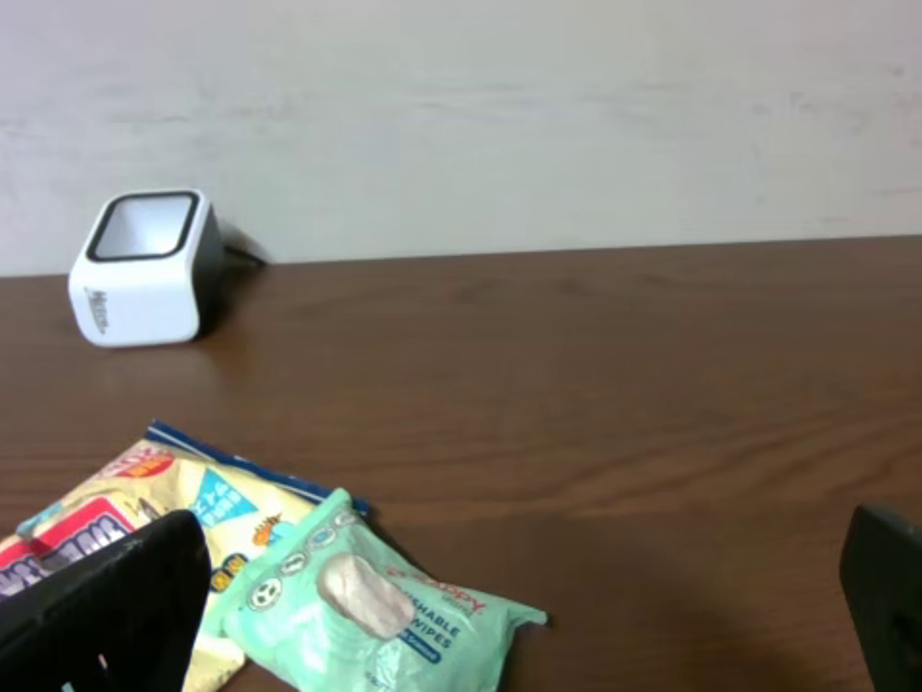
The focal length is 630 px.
With respect to the gripper, is the packet seen at x=340, y=617 located on the left or on the right?
left
Along the approach direction, how far is the packet seen at x=340, y=617 past the fingertips?
0.094 meters
Looking at the wrist feed, should the fingers be moved up or down to point at the packet seen at x=340, y=617?
down
